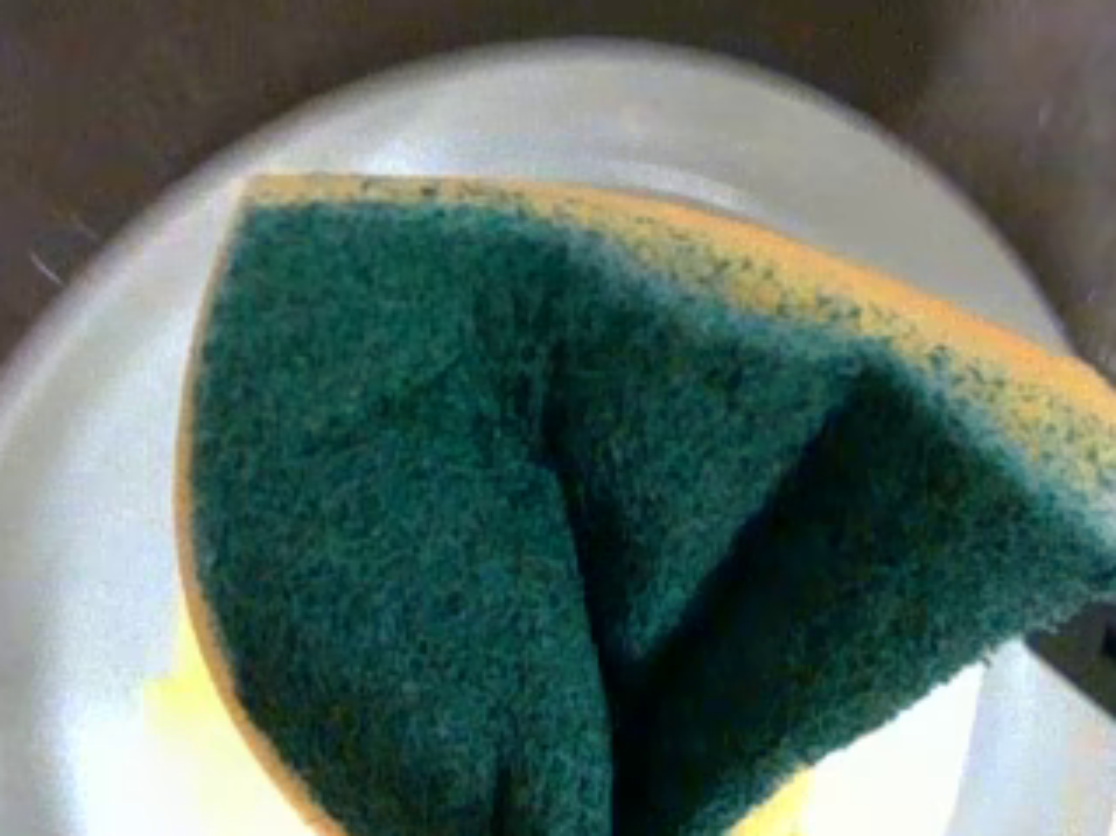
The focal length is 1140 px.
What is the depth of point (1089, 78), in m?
0.207
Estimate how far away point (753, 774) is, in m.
0.086
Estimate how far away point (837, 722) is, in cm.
8.5
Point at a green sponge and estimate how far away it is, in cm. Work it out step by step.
Pixel: (634, 487)
Opposite edges: (186, 412), (922, 692)
Span in the image = √((922 - 186)² + (692 - 412)²) = 787 px
Physical span ≈ 6.0 cm
Distance = focal length · physical span / span in the image = 1140 · 6.0 / 787 = 8.7 cm
